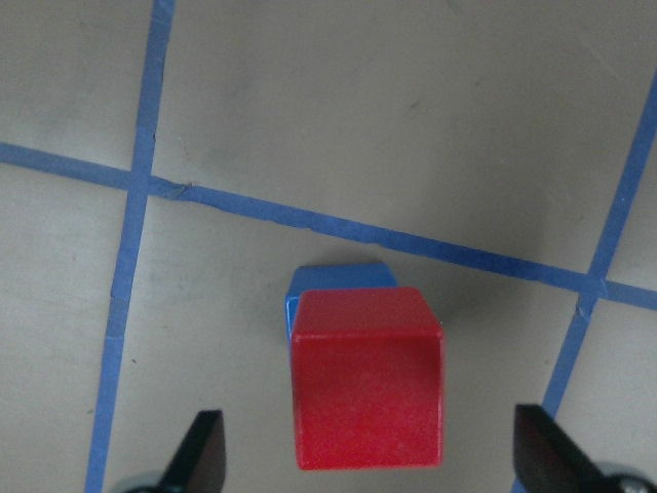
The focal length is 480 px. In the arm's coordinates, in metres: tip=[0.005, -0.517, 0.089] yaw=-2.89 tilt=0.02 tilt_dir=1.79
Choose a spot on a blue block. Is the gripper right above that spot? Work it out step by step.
Blue block: at (356, 274)
Going straight down, the gripper lands at: (365, 418)
Gap right in the image ≈ 0.002 m
Gap up in the image ≈ 0.035 m
Image right, in the arm's axes = (cos(yaw), sin(yaw)) = (cos(-2.89), sin(-2.89)) = (-0.969, -0.249)
Image up, in the arm's axes = (-sin(yaw), cos(yaw)) = (0.249, -0.969)
Move = gap right × image right + gap up × image up = 0.002 × (-0.969, -0.249) + 0.035 × (0.249, -0.969) = (0.007, -0.034) m
Target = tip + move = (0.005, -0.517) + (0.007, -0.034) = (0.012, -0.551) m
Distance to move = √(0.007² + (-0.034)²) = 0.035 m
Lined up (within 0.02 m)? 0.035 ≥ 0.02, so no
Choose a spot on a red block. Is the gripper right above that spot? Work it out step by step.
Red block: at (365, 344)
Going straight down, the gripper lands at: (365, 418)
Gap right in the image ≈ 0.000 m
Gap up in the image ≈ 0.028 m
Image right, in the arm's axes = (cos(yaw), sin(yaw)) = (cos(-2.89), sin(-2.89)) = (-0.969, -0.249)
Image up, in the arm's axes = (-sin(yaw), cos(yaw)) = (0.249, -0.969)
Move = gap right × image right + gap up × image up = 0.000 × (-0.969, -0.249) + 0.028 × (0.249, -0.969) = (0.007, -0.027) m
Target = tip + move = (0.005, -0.517) + (0.007, -0.027) = (0.012, -0.544) m
Distance to move = √(0.007² + (-0.027)²) = 0.028 m
Lined up (within 0.02 m)? 0.028 ≥ 0.02, so no
